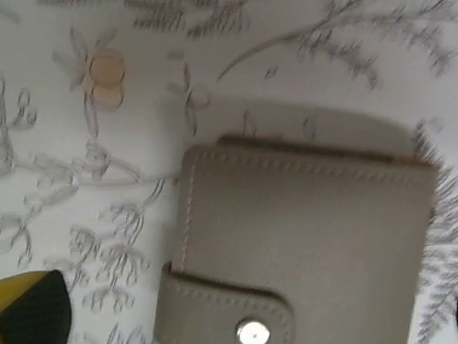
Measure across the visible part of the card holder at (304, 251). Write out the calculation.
Physical size: about 7.6 cm
Opposite edges: (164, 268), (413, 297)
Apparent size = sqrt((413 - 164)^2 + (297 - 268)^2) = 251 px
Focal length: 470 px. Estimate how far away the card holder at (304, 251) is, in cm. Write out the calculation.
Depth = focal length * physical size / apparent size = 470 * 7.6 / 251 = 14.2 cm
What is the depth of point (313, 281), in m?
0.134
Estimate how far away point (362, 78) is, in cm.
15.2
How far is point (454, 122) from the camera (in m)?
0.158
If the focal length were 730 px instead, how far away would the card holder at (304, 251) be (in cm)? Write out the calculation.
Depth = focal length * physical size / apparent size = 730 * 7.6 / 251 = 22.1 cm
